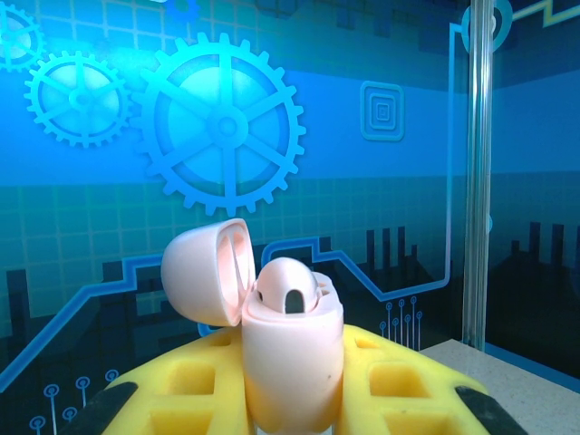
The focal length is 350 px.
distance between the point at (558, 176) and the point at (150, 44) (millimeters): 784
the point at (436, 262) range from camera (millimeters): 820
the point at (448, 329) camera distance (millimeters): 857
the point at (406, 57) camera distance (millimeters): 734
the point at (443, 362) z-depth (millimeters): 760
